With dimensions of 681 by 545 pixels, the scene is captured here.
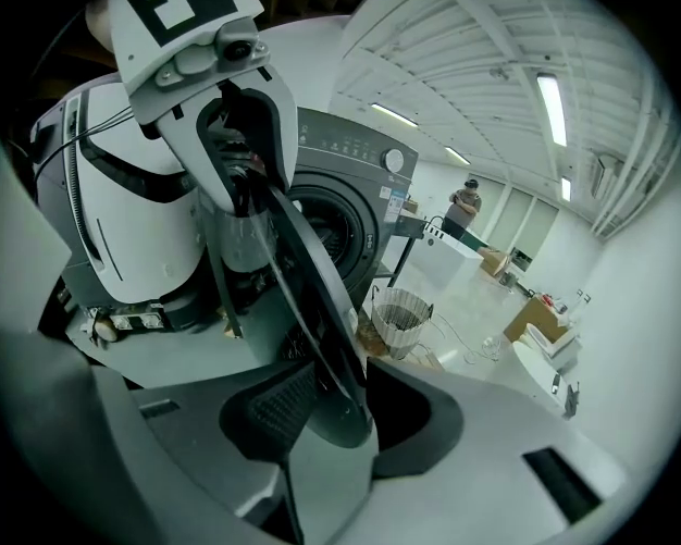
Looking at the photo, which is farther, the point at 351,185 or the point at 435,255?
the point at 435,255

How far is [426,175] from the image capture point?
525.4cm

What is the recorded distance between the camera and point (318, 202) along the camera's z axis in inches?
18.75

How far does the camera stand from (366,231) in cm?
58.8

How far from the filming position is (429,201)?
5.369 meters

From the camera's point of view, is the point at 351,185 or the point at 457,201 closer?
the point at 351,185

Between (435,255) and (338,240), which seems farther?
(435,255)

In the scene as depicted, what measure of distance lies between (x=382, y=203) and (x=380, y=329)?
0.714 metres

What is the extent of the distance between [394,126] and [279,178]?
19.506ft

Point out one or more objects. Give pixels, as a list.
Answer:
- door (310, 299)

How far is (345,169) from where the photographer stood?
41.8cm

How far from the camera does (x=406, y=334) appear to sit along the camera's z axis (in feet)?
2.749

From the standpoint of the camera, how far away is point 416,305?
1.192 m

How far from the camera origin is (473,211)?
257.1cm

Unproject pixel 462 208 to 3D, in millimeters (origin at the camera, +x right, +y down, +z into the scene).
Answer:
(2410, -1266, 2686)

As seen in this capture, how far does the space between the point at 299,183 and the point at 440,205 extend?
6.357 metres

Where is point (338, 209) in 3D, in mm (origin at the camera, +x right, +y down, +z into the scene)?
(-5, -204, 511)

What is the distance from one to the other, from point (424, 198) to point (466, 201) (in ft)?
10.360
